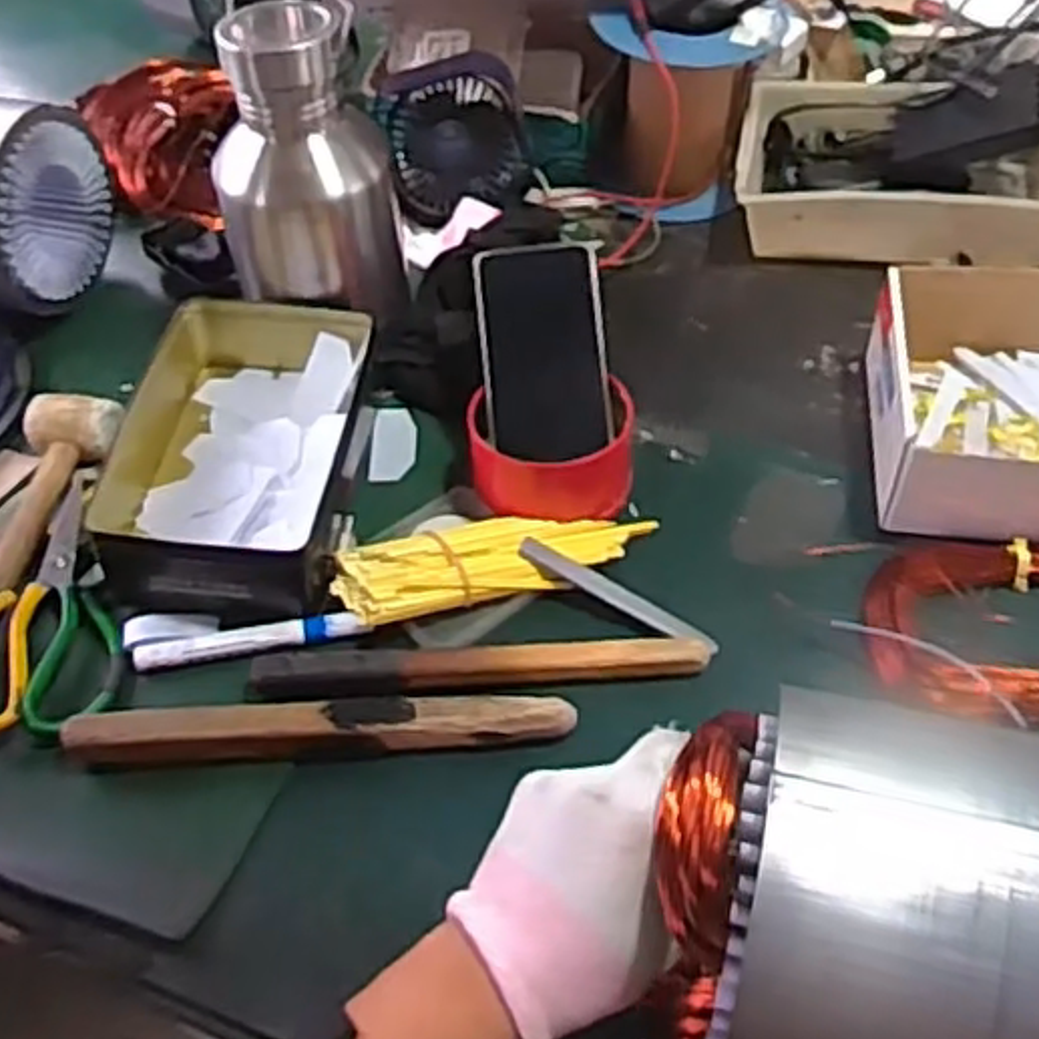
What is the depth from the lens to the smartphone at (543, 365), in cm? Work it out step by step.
Opposite edges: (535, 244), (557, 463)
True size across the view ≈ 13.9 cm
Apparent size = √((557 − 535)² + (463 − 244)²) = 220 px
Focal length ≈ 1150 px
Distance = focal length × true size / apparent size = 1150 × 13.9 / 220 = 72.7 cm
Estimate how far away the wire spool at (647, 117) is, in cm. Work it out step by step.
Opposite edges: (675, 34), (675, 222)
True size across the view ≈ 14.9 cm
Apparent size = 222 − 34 = 188 px
Distance = focal length × true size / apparent size = 1150 × 14.9 / 188 = 91.1 cm
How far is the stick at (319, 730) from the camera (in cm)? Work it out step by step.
Opposite edges: (60, 743), (576, 717)
True size across the view ≈ 28.6 cm
Apparent size = √((576 − 60)² + (743 − 717)²) = 517 px
Distance = focal length × true size / apparent size = 1150 × 28.6 / 517 = 63.6 cm
